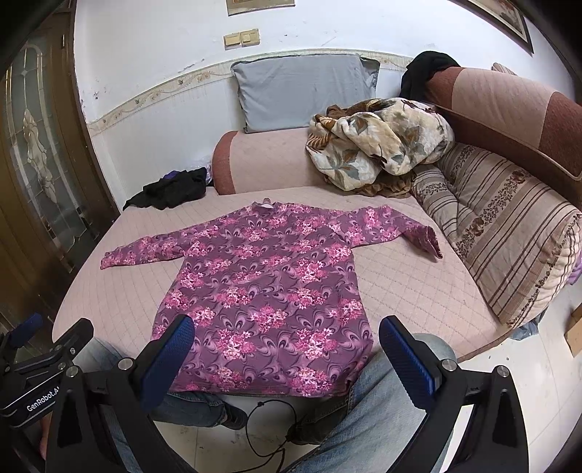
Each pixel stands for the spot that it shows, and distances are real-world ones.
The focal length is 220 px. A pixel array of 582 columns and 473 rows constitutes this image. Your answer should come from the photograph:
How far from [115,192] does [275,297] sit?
4.445 ft

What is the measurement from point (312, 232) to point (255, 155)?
0.457 m

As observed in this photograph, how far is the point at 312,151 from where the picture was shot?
2.538ft

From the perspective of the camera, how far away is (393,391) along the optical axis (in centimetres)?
18.0

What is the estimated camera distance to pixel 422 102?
2.068 feet

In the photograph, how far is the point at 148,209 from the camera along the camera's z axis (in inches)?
32.77

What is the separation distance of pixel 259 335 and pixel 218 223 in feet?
1.291

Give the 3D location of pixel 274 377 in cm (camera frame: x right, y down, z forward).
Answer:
(-2.2, 21.1, 33.1)

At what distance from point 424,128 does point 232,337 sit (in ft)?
2.611

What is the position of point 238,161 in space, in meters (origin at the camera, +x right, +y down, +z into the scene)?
(-0.194, -0.361, 0.831)

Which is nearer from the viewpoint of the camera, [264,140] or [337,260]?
[337,260]

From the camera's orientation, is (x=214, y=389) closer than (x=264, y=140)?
Yes

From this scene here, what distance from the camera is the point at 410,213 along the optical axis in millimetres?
620

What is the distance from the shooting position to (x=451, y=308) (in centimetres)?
35.8

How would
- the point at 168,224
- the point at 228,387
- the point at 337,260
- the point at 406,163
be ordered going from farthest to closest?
the point at 168,224 > the point at 406,163 > the point at 337,260 > the point at 228,387

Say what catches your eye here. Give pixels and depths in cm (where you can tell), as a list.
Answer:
- striped brown padded cushion (501, 225)
- crumpled black garment (174, 191): 80.4 cm
- pale pink quilted mattress cover (407, 291): 41.1 cm
- black cable (247, 437)
- rumpled beige leaf-patterned blanket (378, 141): 59.6 cm
- grey pillow (301, 92): 77.4 cm

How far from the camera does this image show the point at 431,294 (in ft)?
1.286

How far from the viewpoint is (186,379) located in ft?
1.106
